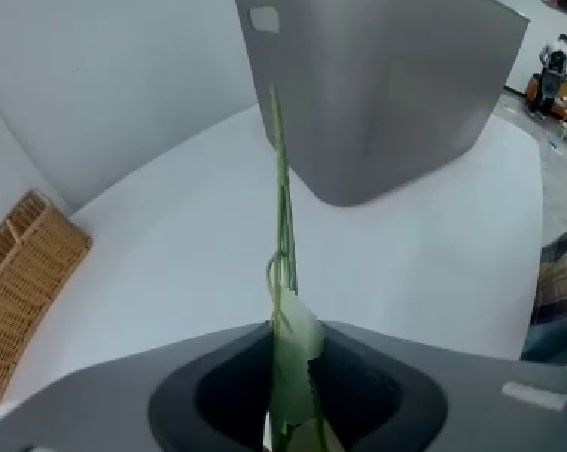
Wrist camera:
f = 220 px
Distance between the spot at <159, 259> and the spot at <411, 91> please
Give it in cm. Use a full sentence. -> The real-world distance between the spot at <159, 259> and the spot at <411, 91> is approximately 32.6 centimetres.
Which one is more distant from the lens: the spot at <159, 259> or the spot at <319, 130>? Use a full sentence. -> Of the spot at <159, 259> and the spot at <319, 130>, the one sitting further away is the spot at <159, 259>.
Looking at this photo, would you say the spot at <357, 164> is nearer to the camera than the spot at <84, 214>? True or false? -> True
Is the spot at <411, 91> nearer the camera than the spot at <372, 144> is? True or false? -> True
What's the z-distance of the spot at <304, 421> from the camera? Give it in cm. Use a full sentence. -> Seen from the camera, the spot at <304, 421> lies at a depth of 8.3 centimetres.
